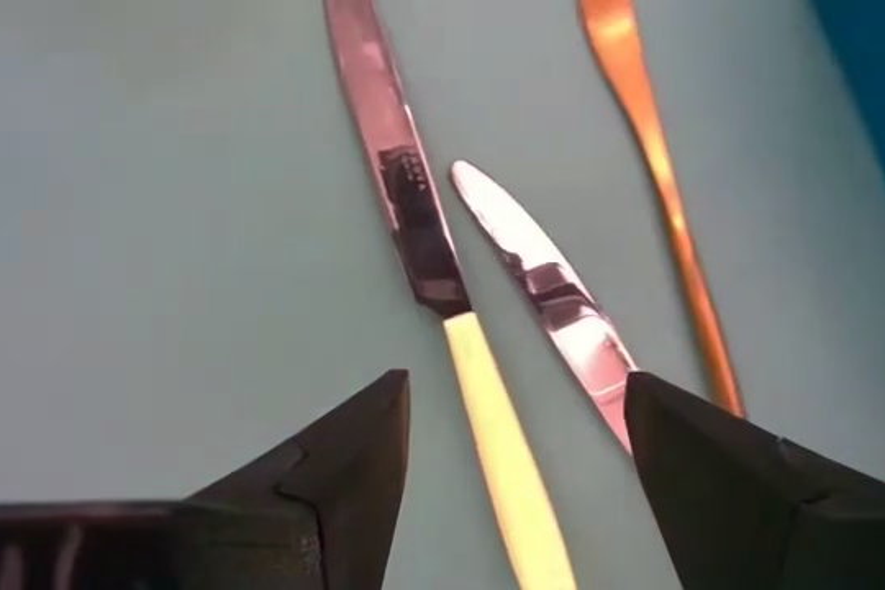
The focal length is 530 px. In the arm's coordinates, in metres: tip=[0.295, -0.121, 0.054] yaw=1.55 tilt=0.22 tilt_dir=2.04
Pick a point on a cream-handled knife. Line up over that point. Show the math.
Cream-handled knife: pixel (467, 344)
Spot straight below the gripper: (476, 328)
Gap right in the image ≈ -0.003 m
Gap up in the image ≈ -0.005 m
Image right, in the arm's axes = (cos(yaw), sin(yaw)) = (cos(1.55), sin(1.55)) = (0.021, 1.000)
Image up, in the arm's axes = (-sin(yaw), cos(yaw)) = (-1.000, 0.021)
Move = gap right × image right + gap up × image up = -0.003 × (0.021, 1.000) + (-0.005) × (-1.000, 0.021) = (0.005, -0.003) m
Target = tip + move = (0.295, -0.121) + (0.005, -0.003) = (0.300, -0.124) m
Length of the move = √(0.005² + (-0.003)²) = 0.006 m
Already lined up (within 0.02 m)? 0.006 < 0.02, so yes
